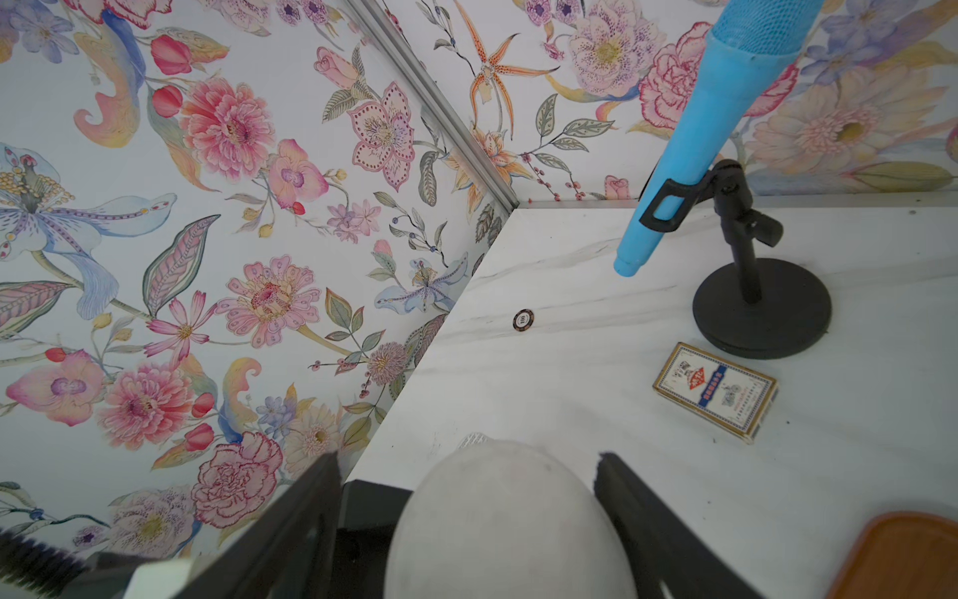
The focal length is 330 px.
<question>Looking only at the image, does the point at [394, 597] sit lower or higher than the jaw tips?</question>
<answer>lower</answer>
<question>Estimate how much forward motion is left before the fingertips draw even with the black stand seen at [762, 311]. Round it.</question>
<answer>24 cm</answer>
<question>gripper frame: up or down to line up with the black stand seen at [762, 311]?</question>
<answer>down</answer>
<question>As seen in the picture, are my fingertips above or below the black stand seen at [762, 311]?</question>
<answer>below</answer>
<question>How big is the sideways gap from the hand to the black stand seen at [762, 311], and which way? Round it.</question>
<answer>right 30 cm</answer>
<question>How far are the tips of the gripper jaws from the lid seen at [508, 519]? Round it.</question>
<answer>2 cm</answer>
